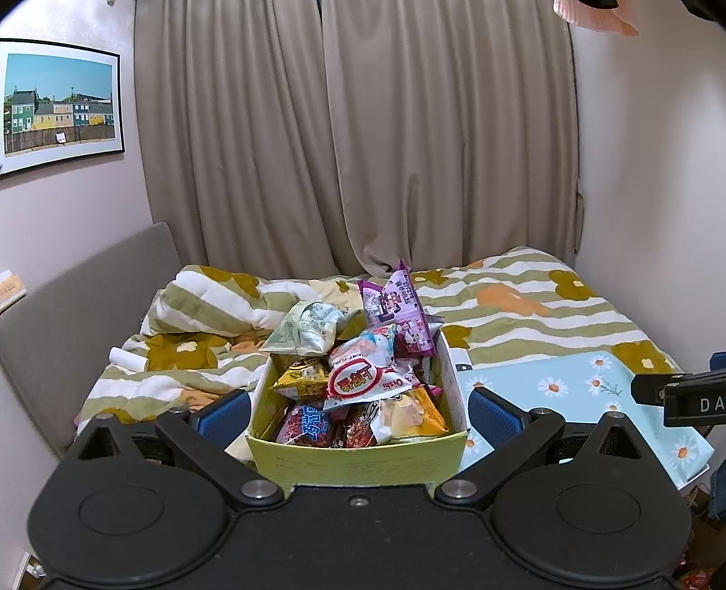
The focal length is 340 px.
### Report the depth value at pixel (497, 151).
Its depth is about 139.6 centimeters.

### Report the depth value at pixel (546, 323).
Its depth is about 104.9 centimeters.

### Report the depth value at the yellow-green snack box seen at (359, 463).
Its depth is about 33.8 centimeters.

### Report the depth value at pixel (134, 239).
Its depth is about 119.2 centimeters.

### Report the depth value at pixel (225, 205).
Its depth is about 152.5 centimeters.

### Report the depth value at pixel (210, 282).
Its depth is about 99.7 centimeters.

